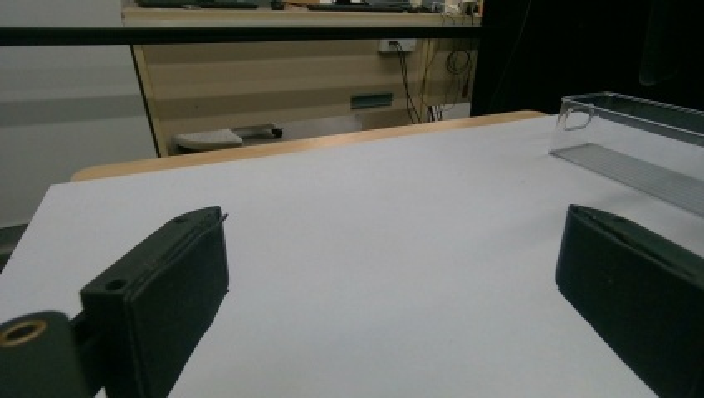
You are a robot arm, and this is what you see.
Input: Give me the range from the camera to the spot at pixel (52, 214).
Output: The camera is 0.315 m from the spot at pixel (52, 214).
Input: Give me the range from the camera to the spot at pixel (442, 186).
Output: The camera is 0.387 m from the spot at pixel (442, 186).
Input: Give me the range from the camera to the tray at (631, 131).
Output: The camera is 0.379 m from the tray at (631, 131).
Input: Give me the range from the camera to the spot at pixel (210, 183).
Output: The camera is 0.377 m from the spot at pixel (210, 183).
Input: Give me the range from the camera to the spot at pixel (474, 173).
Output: The camera is 0.418 m from the spot at pixel (474, 173).
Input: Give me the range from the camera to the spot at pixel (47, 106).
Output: The camera is 1.139 m from the spot at pixel (47, 106).
